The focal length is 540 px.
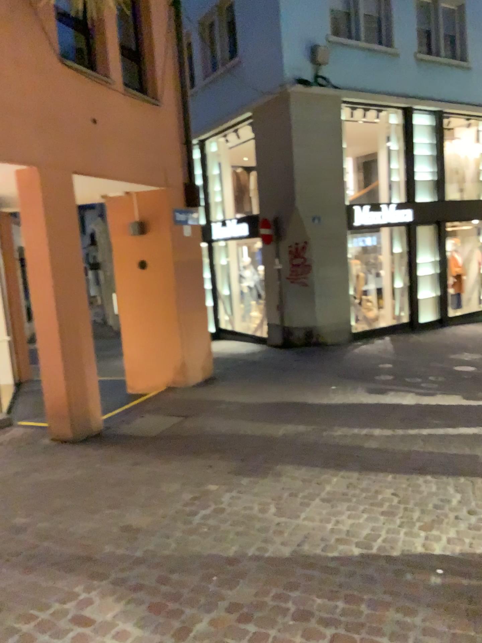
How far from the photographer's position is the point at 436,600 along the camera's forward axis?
243 centimetres

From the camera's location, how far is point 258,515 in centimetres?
337

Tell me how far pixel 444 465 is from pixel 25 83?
15.4 ft

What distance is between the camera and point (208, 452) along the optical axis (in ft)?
15.2

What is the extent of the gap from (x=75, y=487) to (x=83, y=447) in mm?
964

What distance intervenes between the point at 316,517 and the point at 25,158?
12.3ft

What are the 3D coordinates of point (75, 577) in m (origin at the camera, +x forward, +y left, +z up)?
(2.72, 0.83, -1.33)

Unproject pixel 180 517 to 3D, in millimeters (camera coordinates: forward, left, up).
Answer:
(3367, 371, -1274)

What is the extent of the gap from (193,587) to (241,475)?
4.93 ft

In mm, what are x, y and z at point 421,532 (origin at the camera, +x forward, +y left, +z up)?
(3072, -1041, -1248)

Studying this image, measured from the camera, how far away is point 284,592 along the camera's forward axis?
2537 millimetres

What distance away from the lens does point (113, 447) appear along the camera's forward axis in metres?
4.85

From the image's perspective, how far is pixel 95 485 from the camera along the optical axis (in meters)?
3.96

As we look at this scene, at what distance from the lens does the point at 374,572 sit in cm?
267

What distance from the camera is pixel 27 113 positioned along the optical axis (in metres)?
4.68

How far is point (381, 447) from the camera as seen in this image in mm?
4562
